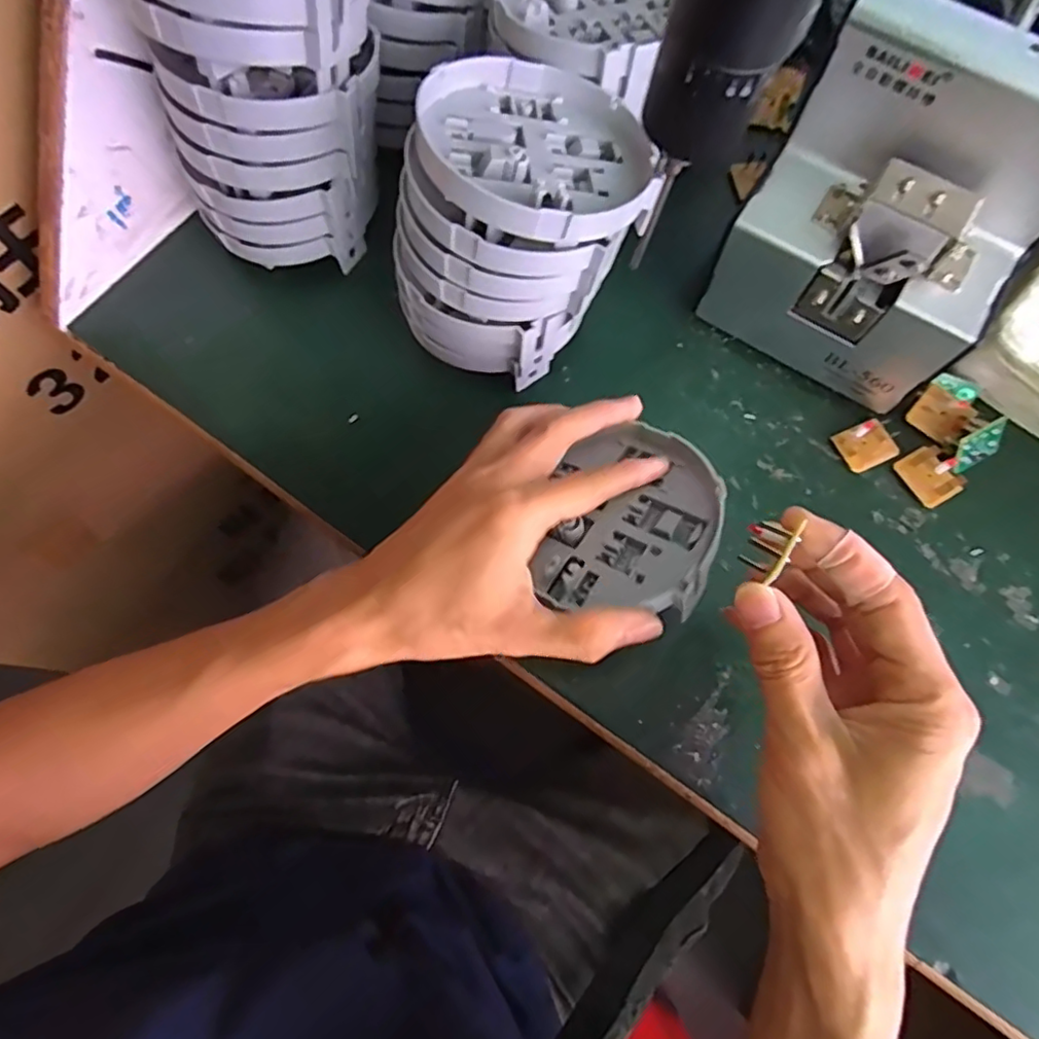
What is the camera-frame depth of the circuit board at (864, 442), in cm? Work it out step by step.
Opposite edges: (841, 458), (889, 434)
True size across the view: about 3.0 cm
Size in the image = sqrt((889 - 841)^2 + (458 - 434)^2) = 54 px
Focal length: about 610 px
Distance from the camera = focal length * true size / size in the image = 610 * 3.0 / 54 = 33.9 cm
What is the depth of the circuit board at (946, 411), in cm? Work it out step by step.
Opposite edges: (918, 395), (968, 432)
True size across the view: about 3.5 cm
Size in the image = sqrt((968 - 918)^2 + (432 - 395)^2) = 62 px
Distance from the camera = focal length * true size / size in the image = 610 * 3.5 / 62 = 34.4 cm
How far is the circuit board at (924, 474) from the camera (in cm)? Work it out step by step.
Opposite edges: (913, 451), (947, 501)
True size across the view: about 3.3 cm
Size in the image = sqrt((947 - 913)^2 + (501 - 451)^2) = 60 px
Distance from the camera = focal length * true size / size in the image = 610 * 3.3 / 60 = 33.5 cm
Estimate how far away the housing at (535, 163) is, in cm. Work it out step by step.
Opposite edges: (417, 152), (656, 152)
True size across the view: about 10.4 cm
Size in the image = 656 - 417 = 239 px
Distance from the camera = focal length * true size / size in the image = 610 * 10.4 / 239 = 26.5 cm
